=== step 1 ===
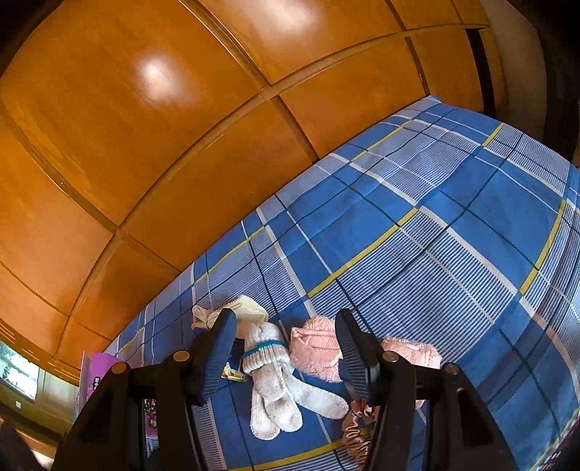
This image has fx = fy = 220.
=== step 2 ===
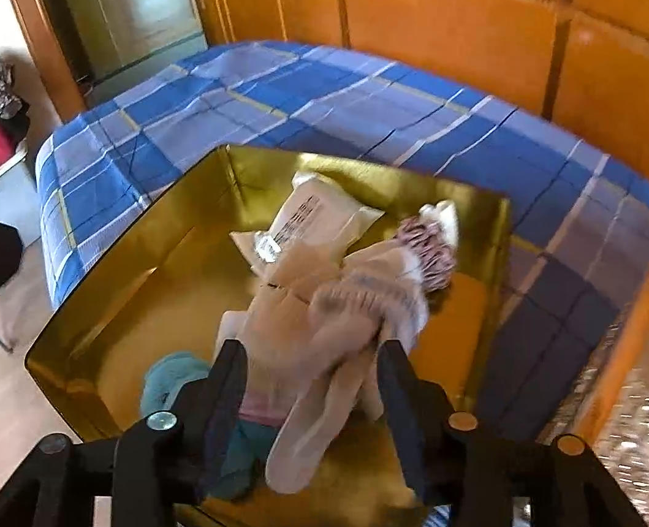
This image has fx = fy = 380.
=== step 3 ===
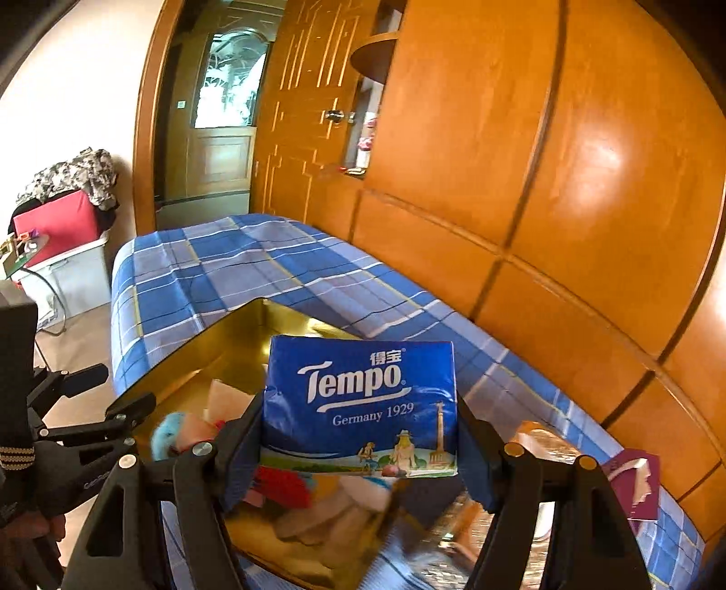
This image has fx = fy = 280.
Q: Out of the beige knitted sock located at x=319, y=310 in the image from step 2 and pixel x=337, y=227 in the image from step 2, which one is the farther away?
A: Pixel x=337, y=227 in the image from step 2.
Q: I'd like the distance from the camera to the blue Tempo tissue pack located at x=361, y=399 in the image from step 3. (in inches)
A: 3.9 inches.
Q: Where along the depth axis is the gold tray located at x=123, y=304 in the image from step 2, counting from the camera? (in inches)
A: 11.6 inches.
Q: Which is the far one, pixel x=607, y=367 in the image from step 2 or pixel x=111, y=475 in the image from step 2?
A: Pixel x=607, y=367 in the image from step 2.
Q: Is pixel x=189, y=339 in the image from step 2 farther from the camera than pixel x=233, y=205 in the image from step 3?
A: No.
